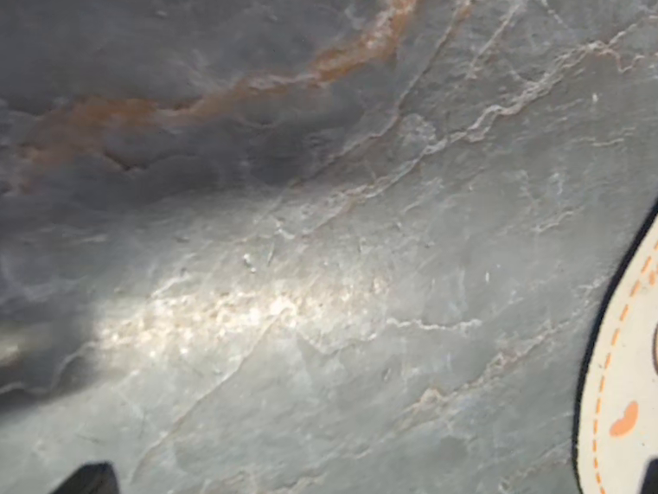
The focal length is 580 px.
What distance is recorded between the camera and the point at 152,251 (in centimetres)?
11.4

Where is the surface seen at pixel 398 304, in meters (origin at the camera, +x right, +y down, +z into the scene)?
(0.017, 0.012, 0.145)

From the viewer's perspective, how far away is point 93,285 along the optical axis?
0.112 meters

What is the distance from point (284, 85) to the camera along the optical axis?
11.2 cm

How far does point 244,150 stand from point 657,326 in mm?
160

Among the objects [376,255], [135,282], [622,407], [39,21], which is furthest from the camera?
[622,407]

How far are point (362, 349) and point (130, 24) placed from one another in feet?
0.284

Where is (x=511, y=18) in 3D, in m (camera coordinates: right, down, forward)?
(0.043, -0.050, 0.129)

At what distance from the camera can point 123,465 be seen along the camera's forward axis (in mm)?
128

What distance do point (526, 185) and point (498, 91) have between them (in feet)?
0.089

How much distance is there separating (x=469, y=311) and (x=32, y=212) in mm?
106

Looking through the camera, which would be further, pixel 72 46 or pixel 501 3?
pixel 501 3

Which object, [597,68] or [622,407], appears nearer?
[597,68]

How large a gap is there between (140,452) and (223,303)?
0.111 feet

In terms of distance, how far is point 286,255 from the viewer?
12.7 cm

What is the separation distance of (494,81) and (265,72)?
5.7 centimetres

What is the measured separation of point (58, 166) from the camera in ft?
0.331

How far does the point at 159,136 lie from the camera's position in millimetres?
106

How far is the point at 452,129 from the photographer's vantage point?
0.437ft

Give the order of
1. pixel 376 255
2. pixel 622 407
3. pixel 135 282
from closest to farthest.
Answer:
pixel 135 282 → pixel 376 255 → pixel 622 407

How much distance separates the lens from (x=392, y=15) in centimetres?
11.6

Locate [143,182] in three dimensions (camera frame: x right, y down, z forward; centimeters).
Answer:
(-3.4, -1.2, 10.8)

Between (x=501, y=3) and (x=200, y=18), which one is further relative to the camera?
(x=501, y=3)
